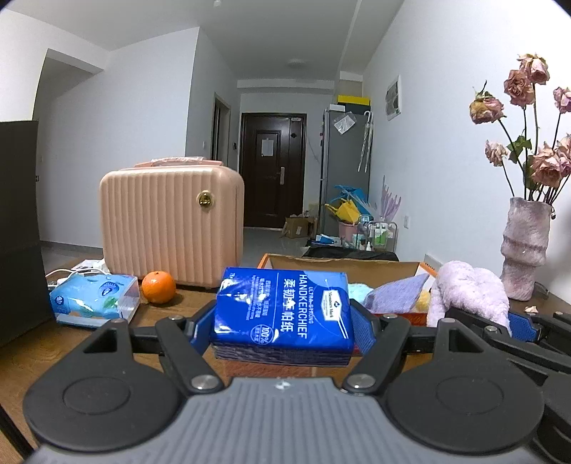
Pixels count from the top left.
As seen in the photo, which lies farther from the camera: the light-blue tissue pack located at x=94, y=297 or the pink ribbed case located at x=170, y=224?
=> Probably the pink ribbed case.
how far the purple cloth located at x=396, y=293 from the blue handkerchief tissue pack located at x=282, y=311
=> Roughly 9 inches.
Depth comparison between the spot at pixel x=445, y=55 and the spot at pixel x=127, y=231: which is farther?
=> The spot at pixel x=445, y=55, it's more distant.
Tell me whether the spot at pixel x=404, y=180 is closer to the camera than the purple cloth located at x=396, y=293.
=> no
